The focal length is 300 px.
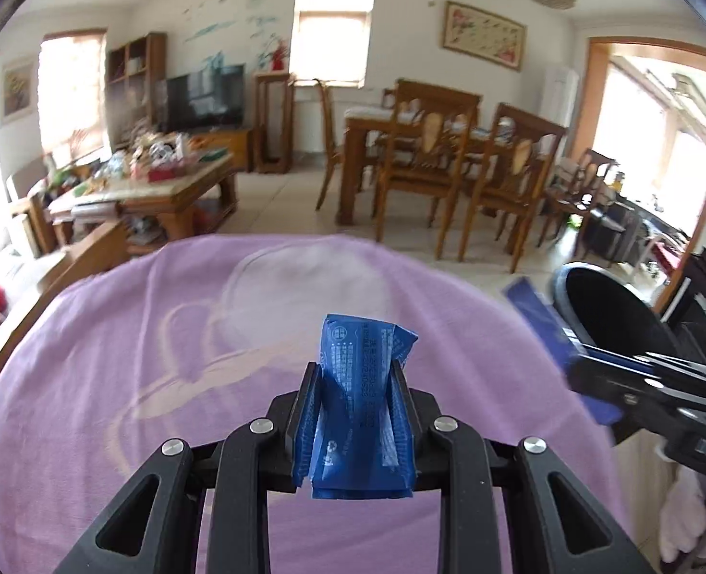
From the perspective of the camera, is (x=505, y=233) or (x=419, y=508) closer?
(x=419, y=508)

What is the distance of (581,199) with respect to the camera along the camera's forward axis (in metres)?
2.023

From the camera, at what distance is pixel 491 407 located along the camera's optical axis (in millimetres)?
185

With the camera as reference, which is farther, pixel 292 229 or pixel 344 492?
pixel 292 229

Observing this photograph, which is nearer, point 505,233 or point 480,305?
point 480,305

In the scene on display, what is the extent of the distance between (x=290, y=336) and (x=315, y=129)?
10.562 feet

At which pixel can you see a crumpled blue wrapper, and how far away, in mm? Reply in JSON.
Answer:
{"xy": [361, 400], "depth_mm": 99}

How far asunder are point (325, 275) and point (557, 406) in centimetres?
24.1

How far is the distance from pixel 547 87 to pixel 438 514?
369.5 cm

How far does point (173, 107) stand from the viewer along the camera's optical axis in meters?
2.509

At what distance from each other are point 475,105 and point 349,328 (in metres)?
1.470

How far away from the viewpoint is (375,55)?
8.057 feet

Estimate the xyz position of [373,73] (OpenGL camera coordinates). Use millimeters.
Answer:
(216, 2295, -2586)

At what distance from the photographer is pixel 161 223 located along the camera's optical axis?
133.1cm

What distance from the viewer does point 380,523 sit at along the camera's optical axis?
0.122 m

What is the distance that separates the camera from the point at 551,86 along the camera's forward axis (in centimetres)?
209.0

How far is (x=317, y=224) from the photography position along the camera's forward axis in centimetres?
194.7

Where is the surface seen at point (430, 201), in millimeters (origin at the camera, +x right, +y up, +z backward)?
(681, 757, -2486)
